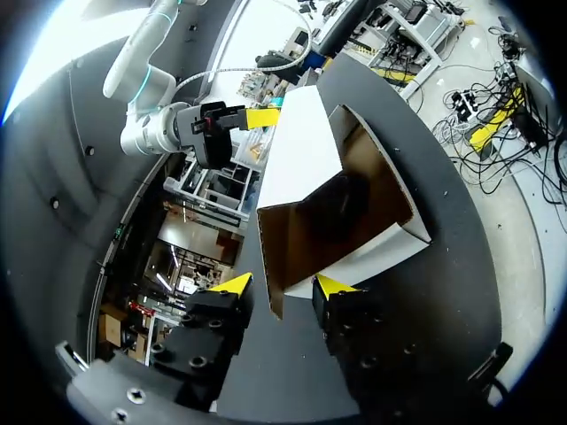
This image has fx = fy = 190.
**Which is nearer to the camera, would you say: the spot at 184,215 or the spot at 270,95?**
the spot at 184,215

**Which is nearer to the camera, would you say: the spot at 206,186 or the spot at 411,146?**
the spot at 411,146

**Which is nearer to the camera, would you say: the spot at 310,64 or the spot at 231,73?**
the spot at 310,64

